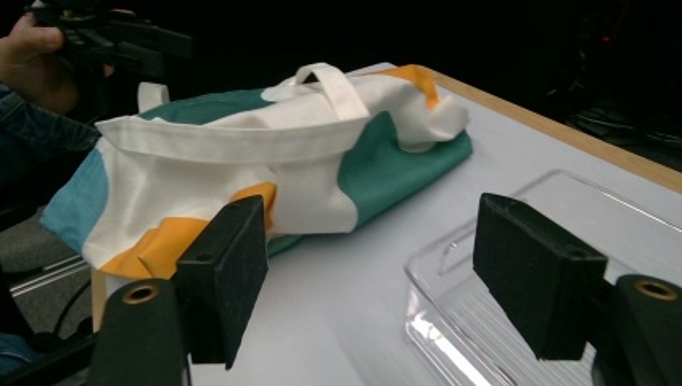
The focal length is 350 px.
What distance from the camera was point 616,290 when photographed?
6.4 cm

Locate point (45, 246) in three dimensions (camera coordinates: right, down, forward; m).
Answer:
(-1.101, 0.203, 1.297)

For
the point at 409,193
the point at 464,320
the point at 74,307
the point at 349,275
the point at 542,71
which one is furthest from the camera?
the point at 542,71

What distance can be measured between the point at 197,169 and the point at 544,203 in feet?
1.061

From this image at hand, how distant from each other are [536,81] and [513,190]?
1.360 meters

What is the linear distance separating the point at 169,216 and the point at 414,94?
246 mm

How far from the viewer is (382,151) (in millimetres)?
344

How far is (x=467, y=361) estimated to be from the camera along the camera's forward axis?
0.775 feet

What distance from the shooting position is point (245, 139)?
23.5 cm

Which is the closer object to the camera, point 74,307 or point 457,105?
point 457,105

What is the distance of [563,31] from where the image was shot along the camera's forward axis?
4.333ft

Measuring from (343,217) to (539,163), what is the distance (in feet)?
0.829

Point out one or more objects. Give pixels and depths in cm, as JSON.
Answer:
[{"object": "tray", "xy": [563, 188], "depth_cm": 36.2}]

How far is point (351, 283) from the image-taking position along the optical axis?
288 millimetres

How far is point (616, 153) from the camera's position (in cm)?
43.5

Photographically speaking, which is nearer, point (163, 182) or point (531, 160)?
point (163, 182)

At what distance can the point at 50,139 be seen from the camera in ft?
1.254

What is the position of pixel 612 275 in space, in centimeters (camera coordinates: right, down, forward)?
(21.9, 6.7, 28.0)
